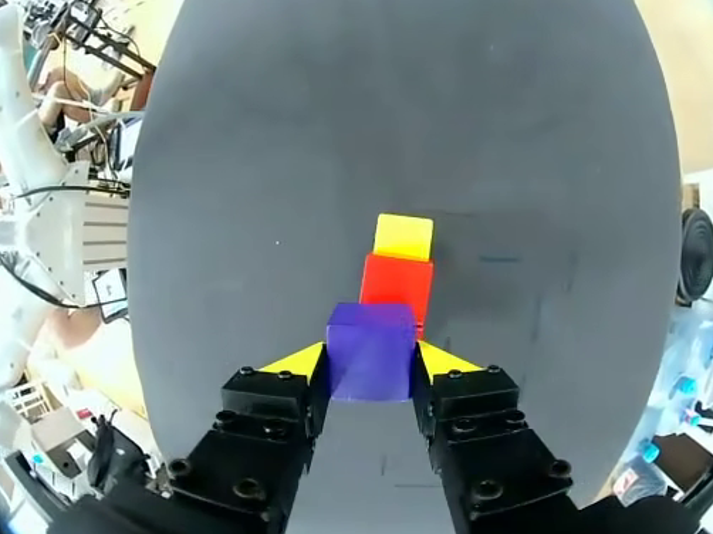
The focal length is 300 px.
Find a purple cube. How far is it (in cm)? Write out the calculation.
Pixel: (369, 338)
Edges: (326, 351), (412, 353)
Size in the image = √((412 − 326)² + (353 − 351)²) = 86 px
Actual size ≈ 2.8 cm
Depth = focal length × actual size ÷ size in the image = 300 × 2.8 ÷ 86 = 9.8 cm
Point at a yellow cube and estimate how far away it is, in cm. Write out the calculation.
Pixel: (402, 236)
Edges: (376, 234), (431, 240)
Size in the image = √((431 − 376)² + (240 − 234)²) = 55 px
Actual size ≈ 3.0 cm
Depth = focal length × actual size ÷ size in the image = 300 × 3.0 ÷ 55 = 16.4 cm
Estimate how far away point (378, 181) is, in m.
0.25
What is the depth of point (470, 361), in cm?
24.5
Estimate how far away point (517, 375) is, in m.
0.24
